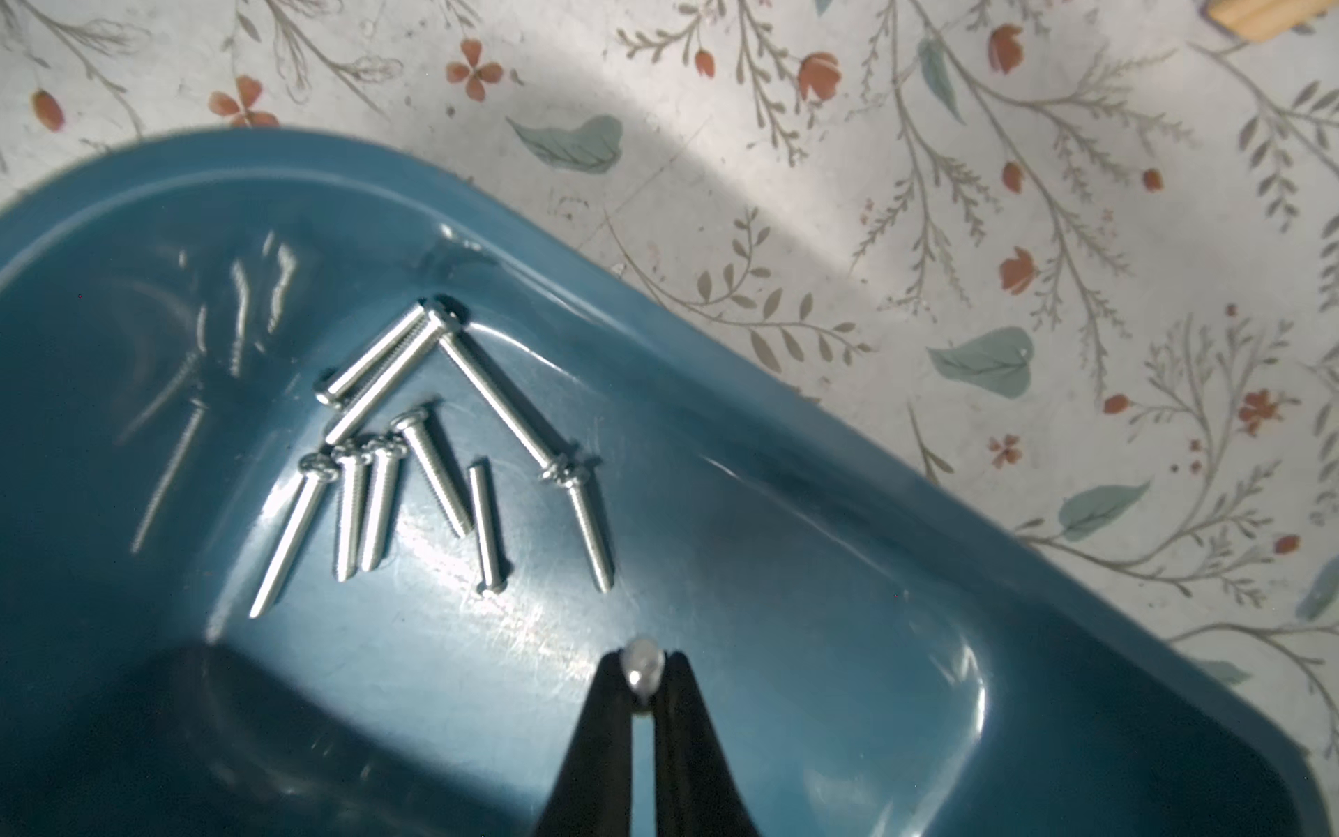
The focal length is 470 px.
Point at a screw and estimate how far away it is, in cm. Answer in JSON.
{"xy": [411, 423], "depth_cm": 11.8}
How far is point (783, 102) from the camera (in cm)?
12.4
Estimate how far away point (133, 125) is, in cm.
11.0
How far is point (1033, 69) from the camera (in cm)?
13.0
